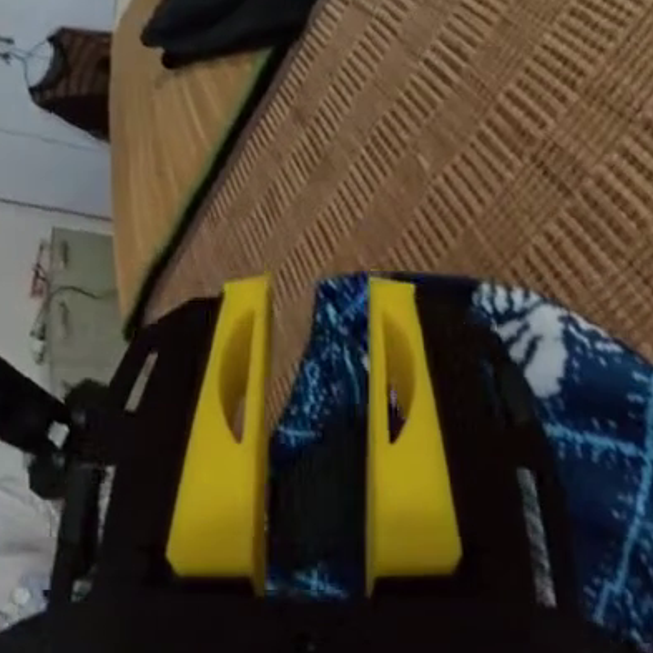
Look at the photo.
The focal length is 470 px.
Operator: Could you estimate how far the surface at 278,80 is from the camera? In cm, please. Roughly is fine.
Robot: 33
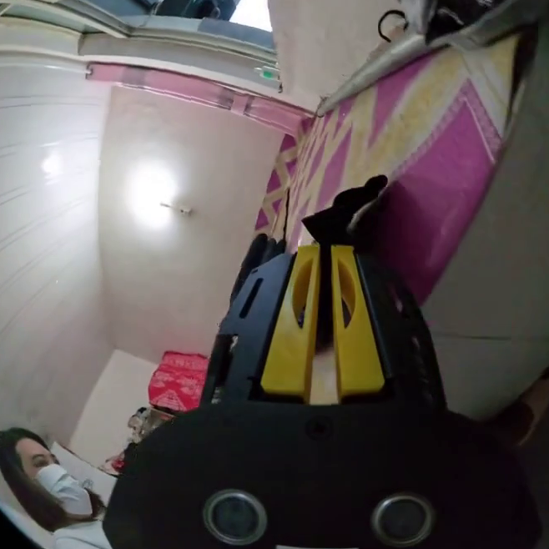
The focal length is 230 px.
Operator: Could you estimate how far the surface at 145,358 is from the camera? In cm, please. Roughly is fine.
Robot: 374
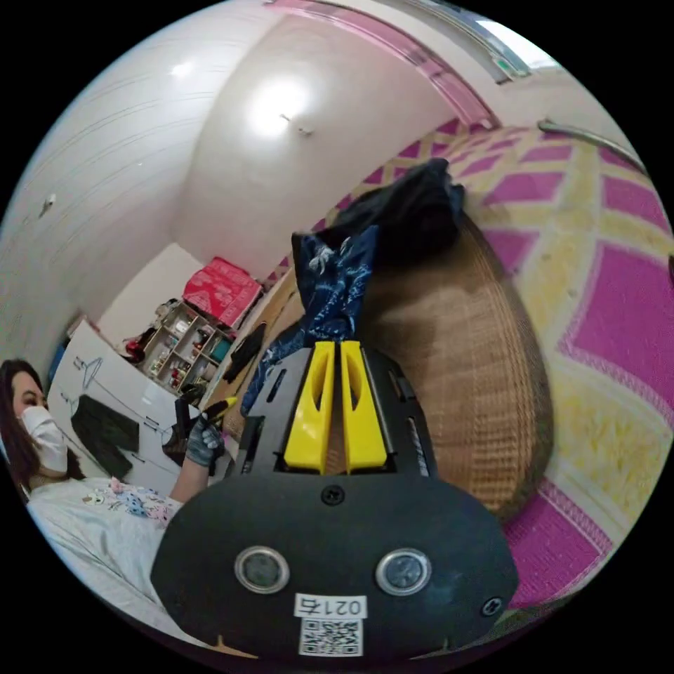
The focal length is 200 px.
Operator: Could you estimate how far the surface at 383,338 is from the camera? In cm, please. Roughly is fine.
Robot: 33
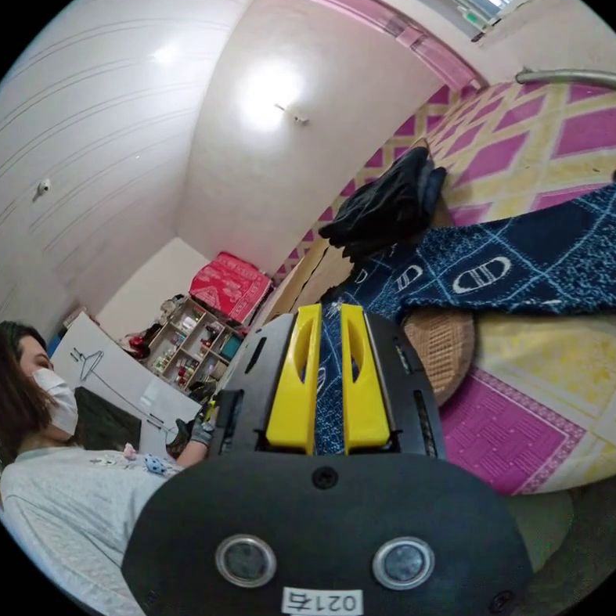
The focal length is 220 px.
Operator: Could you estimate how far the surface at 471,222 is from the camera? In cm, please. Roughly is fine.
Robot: 33
